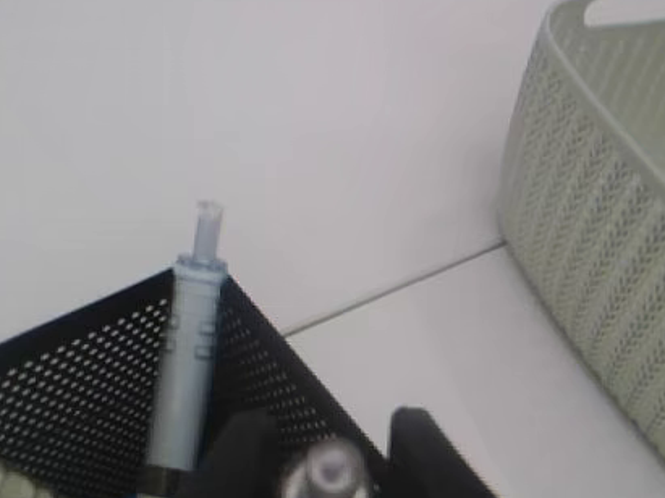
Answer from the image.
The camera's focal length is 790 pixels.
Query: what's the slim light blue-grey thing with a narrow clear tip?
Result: looks like a pen or marker
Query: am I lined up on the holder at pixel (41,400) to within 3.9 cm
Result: no
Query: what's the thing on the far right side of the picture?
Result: a woven-look plastic basket
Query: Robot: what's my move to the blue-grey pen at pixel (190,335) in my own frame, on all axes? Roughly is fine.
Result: left by 3 cm, then up by 0 cm, then forward by 4 cm
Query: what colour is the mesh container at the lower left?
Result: black
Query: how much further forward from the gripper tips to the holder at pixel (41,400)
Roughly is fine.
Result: 4 cm
